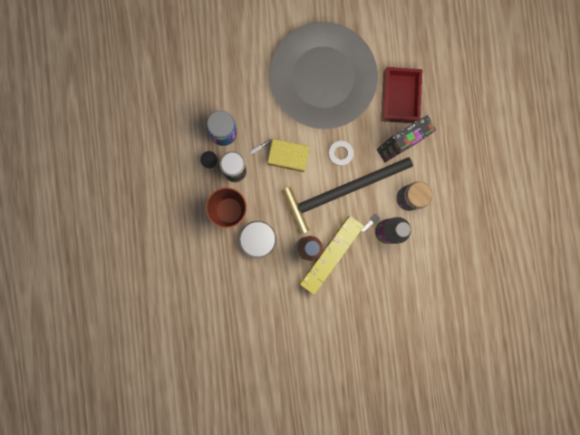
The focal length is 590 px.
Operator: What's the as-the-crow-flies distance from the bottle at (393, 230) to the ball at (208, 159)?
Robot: Around 0.44 metres.
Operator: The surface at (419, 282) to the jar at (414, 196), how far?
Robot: Around 0.22 metres.
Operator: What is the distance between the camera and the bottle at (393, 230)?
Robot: Around 1.25 metres.
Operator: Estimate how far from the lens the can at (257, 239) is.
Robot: Around 1.34 metres.
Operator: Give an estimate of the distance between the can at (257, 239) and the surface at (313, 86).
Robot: Around 0.38 metres.
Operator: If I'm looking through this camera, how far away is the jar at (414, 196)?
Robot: Around 1.29 metres.
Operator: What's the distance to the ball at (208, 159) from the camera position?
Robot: Around 1.34 metres.
